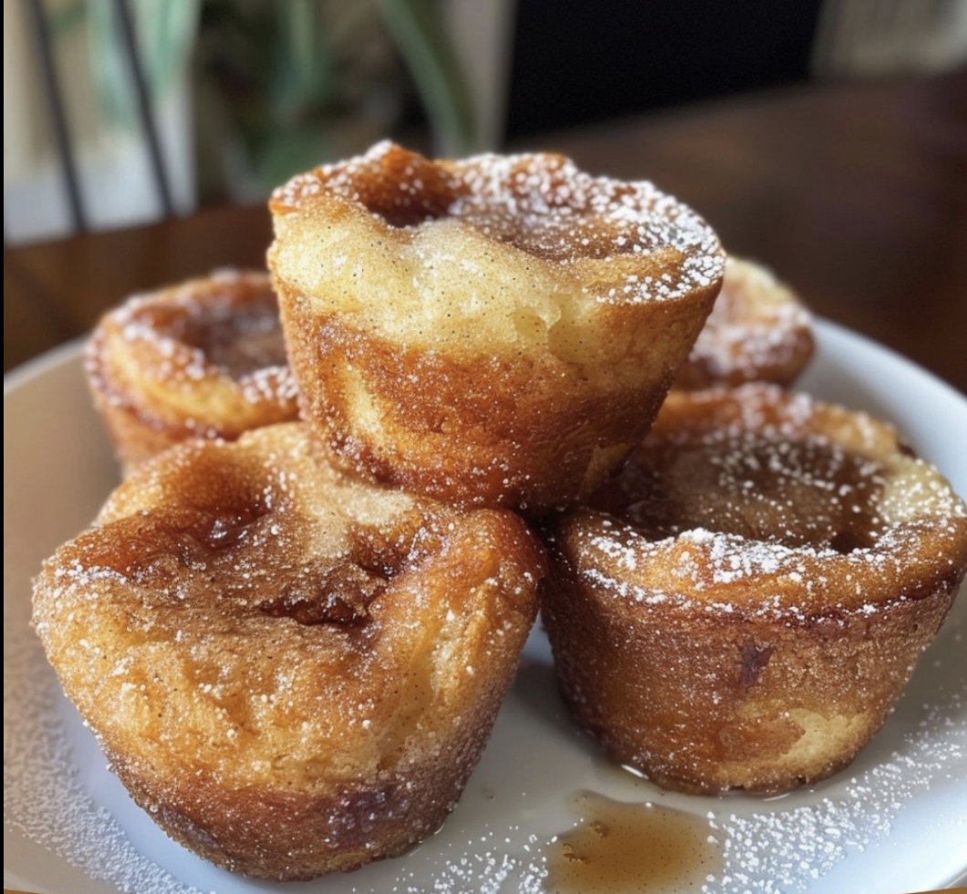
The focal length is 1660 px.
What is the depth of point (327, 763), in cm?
22.3
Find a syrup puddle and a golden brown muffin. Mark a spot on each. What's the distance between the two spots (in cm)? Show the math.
Syrup puddle: pixel (631, 849), depth ≈ 24.6 cm
Golden brown muffin: pixel (285, 650), depth ≈ 22.7 cm
Offset in the image plane ≈ 5.8 cm
Depth offset = 24.6 - 22.7 = 1.9 cm
Distance = √(offset in the image plane² + depth offset²) = √(5.8² + 1.9²) = 6.1 cm
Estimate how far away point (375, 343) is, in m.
0.240
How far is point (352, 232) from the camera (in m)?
0.242
